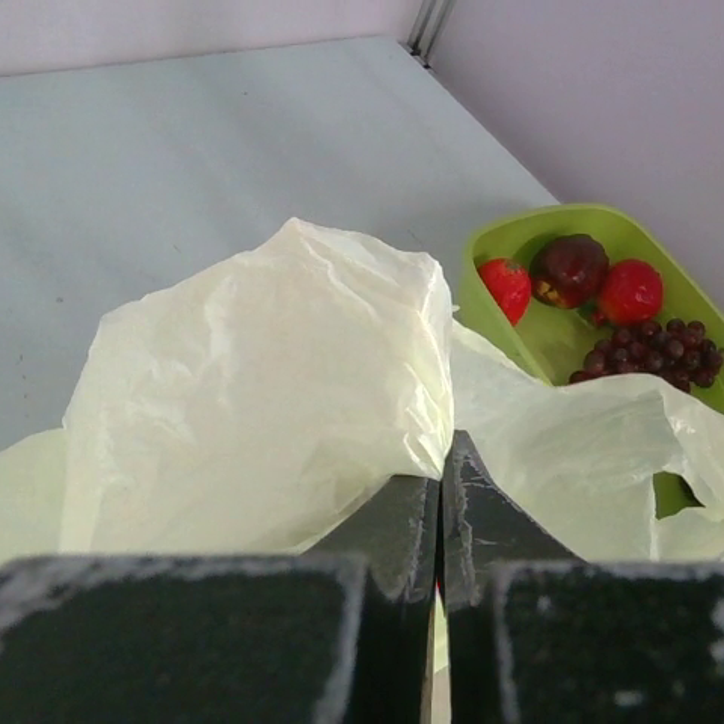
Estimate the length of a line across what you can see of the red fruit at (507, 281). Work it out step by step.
Actual size ~ 5.6 cm
Edge pixels: (493, 259), (525, 308)
Size in the image = sqrt((525 - 493)**2 + (308 - 259)**2) = 59 px
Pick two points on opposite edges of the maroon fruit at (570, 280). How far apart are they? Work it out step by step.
Actual size ~ 7.2 cm
Edge pixels: (564, 237), (575, 306)
Size in the image = sqrt((575 - 564)**2 + (306 - 237)**2) = 70 px
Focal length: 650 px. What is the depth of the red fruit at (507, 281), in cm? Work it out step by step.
Distance = focal length * actual size / size in the image = 650 * 5.6 / 59 = 61.7 cm
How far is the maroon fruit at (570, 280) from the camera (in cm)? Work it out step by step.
Distance = focal length * actual size / size in the image = 650 * 7.2 / 70 = 66.9 cm
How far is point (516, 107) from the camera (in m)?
0.91
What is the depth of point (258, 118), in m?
0.70
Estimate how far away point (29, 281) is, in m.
0.49
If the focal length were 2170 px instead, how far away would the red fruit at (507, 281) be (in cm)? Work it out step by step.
Distance = focal length * actual size / size in the image = 2170 * 5.6 / 59 = 206.0 cm
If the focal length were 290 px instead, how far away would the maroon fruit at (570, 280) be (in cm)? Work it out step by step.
Distance = focal length * actual size / size in the image = 290 * 7.2 / 70 = 29.8 cm
